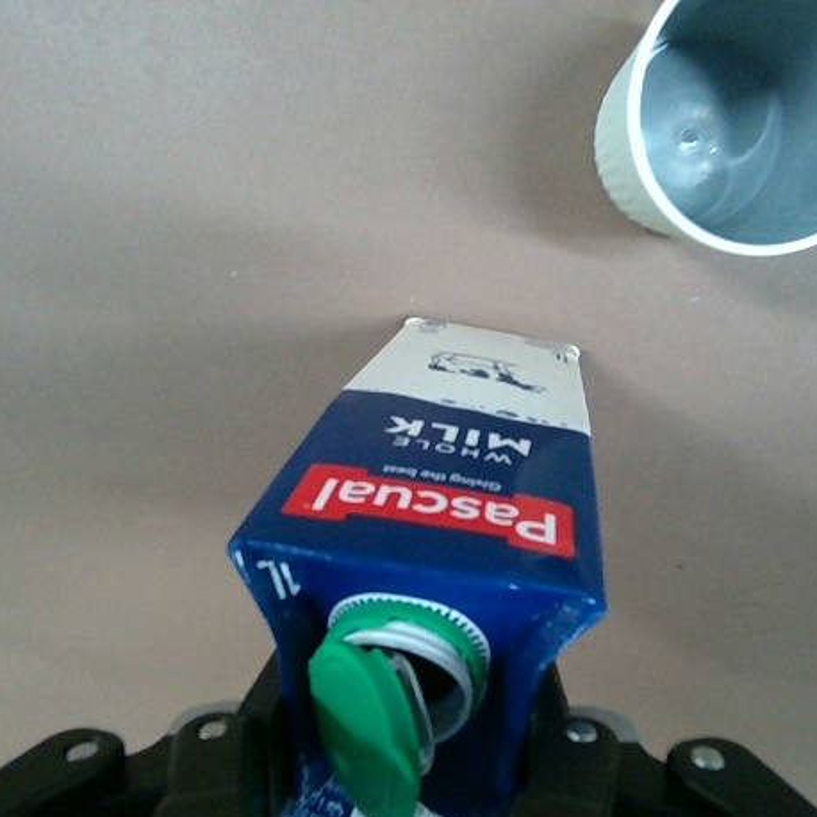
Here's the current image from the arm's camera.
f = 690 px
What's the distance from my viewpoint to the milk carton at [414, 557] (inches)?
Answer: 5 inches
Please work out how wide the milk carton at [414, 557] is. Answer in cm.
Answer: 6 centimetres
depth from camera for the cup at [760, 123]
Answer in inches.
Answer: 11 inches
